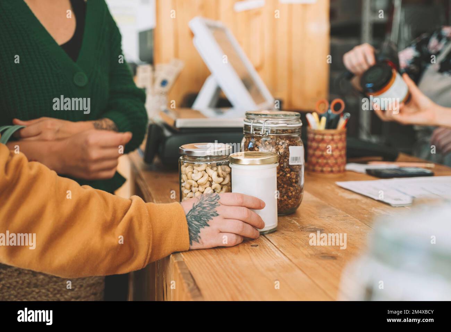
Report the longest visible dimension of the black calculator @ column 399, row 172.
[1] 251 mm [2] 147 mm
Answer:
[2] 147 mm
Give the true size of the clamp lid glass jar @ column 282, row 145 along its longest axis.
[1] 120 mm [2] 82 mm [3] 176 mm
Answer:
[3] 176 mm
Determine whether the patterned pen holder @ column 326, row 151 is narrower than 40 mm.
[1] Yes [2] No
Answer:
[2] No
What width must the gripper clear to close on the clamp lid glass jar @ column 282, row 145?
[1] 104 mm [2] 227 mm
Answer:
[1] 104 mm
